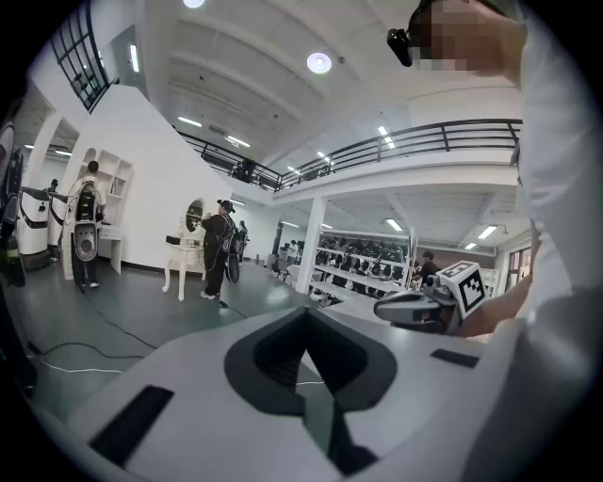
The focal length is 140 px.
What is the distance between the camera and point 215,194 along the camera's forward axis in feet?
8.44

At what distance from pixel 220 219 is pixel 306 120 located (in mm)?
5013

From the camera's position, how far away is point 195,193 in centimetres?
217.1

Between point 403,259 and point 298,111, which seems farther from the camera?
point 298,111

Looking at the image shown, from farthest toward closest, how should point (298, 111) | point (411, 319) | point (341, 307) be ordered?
1. point (298, 111)
2. point (341, 307)
3. point (411, 319)

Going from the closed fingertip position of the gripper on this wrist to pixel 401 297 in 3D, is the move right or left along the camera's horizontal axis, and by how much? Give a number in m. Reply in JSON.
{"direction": "right", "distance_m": 0.175}

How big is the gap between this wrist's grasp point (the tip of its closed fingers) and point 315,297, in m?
3.11

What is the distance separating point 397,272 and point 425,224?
9.091ft

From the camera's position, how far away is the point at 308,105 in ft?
12.68

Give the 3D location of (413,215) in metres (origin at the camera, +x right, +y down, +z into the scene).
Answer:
(3.097, -0.662, 3.473)

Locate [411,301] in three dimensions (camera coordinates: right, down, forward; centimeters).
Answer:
(18.3, 11.0, 19.9)

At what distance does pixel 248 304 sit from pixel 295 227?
495.8cm

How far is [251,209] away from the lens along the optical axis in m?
5.60

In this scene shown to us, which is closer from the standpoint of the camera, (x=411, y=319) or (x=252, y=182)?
(x=411, y=319)

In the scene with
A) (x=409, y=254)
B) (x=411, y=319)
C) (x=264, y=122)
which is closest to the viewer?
(x=411, y=319)

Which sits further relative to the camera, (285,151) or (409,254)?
(285,151)

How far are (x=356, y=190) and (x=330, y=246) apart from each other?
4.263 feet

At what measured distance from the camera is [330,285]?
331.8 cm

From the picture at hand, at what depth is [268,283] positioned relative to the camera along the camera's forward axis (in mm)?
3580

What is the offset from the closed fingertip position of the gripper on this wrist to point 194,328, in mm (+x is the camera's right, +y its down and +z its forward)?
(-1239, 954, 1083)

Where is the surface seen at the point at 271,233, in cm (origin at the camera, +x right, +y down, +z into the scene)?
(-147.6, -19.1, 625.6)

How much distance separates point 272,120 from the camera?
187.50 inches

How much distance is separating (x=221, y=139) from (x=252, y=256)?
637.2cm

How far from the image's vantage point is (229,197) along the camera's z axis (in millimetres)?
2932

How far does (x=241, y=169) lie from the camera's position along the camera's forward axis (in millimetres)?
4658

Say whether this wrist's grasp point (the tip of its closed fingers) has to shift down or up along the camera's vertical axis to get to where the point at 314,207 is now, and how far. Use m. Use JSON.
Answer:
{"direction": "up", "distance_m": 0.813}

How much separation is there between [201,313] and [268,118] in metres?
6.72
